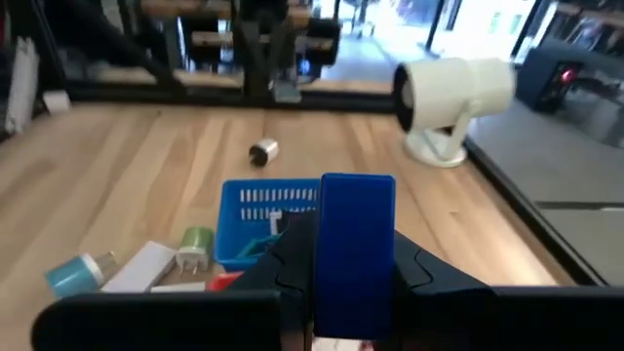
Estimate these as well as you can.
Q: is the point at (200, 278) closer than 50 cm to the camera
A: Yes
Q: Compared with the point at (490, 91), is the point at (229, 201) farther from the camera?
A: No
Q: what is distance of the point at (37, 129) to the camera
A: 49.7 cm
Q: Between the point at (229, 201) and the point at (614, 232), how far is it?
A: 217.5 cm
Q: is the point at (614, 232) further away than 120 cm from cam
A: Yes
Q: how far away is the point at (117, 180) from the camera in this shot
A: 41.7 cm
Q: Estimate how far from the lens the point at (558, 86) is.
A: 273.3 cm
